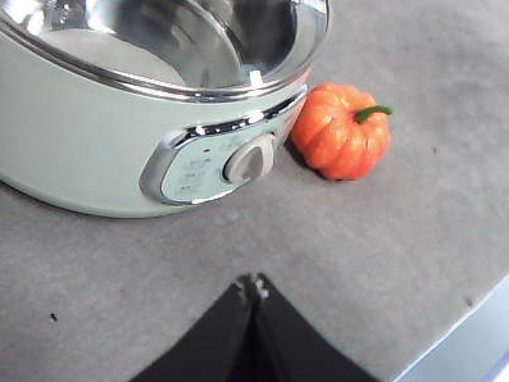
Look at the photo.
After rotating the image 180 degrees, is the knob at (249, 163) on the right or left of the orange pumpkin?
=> right
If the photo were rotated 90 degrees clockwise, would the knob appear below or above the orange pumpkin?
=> above
